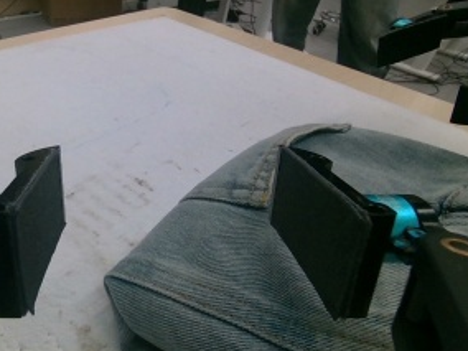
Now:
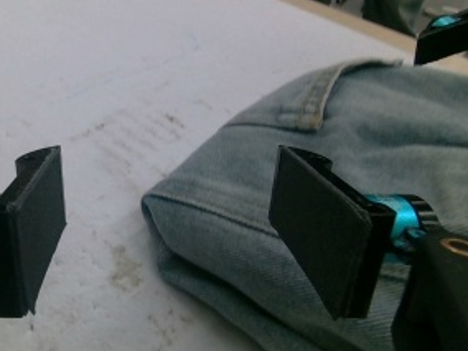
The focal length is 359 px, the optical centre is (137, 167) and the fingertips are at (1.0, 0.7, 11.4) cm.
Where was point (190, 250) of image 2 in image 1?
[149, 333]
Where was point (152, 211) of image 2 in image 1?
[112, 293]
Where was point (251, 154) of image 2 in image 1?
[205, 233]
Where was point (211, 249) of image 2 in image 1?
[168, 334]
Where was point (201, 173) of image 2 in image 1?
[159, 253]
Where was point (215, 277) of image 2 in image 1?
out of view
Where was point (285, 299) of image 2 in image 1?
out of view
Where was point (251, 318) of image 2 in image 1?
out of view
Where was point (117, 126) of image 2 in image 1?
[87, 193]
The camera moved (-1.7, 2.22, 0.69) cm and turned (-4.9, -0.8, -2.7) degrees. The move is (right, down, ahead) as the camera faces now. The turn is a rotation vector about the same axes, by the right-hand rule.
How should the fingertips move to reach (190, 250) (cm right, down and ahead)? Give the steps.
Match in image 1: (149, 333)
Lens distortion: small
Without the rotation = (149, 333) rotated by (4.9, 0.8, 2.7) degrees = (147, 298)
Disparity in y = 298 - 250 = 48 px
Pixels from centre = 298 - 167 = 131 px
Depth = (focal length * move down - pixels from centre * move ahead) / disparity = (359 * 2.22 - 131 * 0.69) / 48 = (796.98 - 90.39) / 48 = 706.59 / 48 = 14.7 cm
Right of the camera = (x - centre x) * depth / focal length = (190 - 137) * 14.7 / 359 = 2.2 cm
Down from the camera = (y - centre y) * depth / focal length = (250 - 167) * 14.7 / 359 = 3.4 cm
From the fingertips = (right, down, depth) - fingertips = (2.2, 3.4, 14.7) - (1.0, 0.7, 11.4) = (1.2, 2.7, 3.3) cm
Is that point where the fingertips would close? no
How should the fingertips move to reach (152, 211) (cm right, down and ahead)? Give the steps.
Match in image 1: (112, 293)
Lens distortion: small
Without the rotation = (112, 293) rotated by (4.9, 0.8, 2.7) degrees = (113, 258)
Disparity in y = 258 - 211 = 47 px
Pixels from centre = 258 - 167 = 91 px
Depth = (focal length * move down - pixels from centre * move ahead) / disparity = (359 * 2.22 - 91 * 0.69) / 47 = (796.98 - 62.79) / 47 = 734.19 / 47 = 15.6 cm
Right of the camera = (x - centre x) * depth / focal length = (152 - 137) * 15.6 / 359 = 0.7 cm
Down from the camera = (y - centre y) * depth / focal length = (211 - 167) * 15.6 / 359 = 1.9 cm
From the fingertips = (right, down, depth) - fingertips = (0.7, 1.9, 15.6) - (1.0, 0.7, 11.4) = (-0.3, 1.2, 4.2) cm
Is that point where the fingertips would close? no
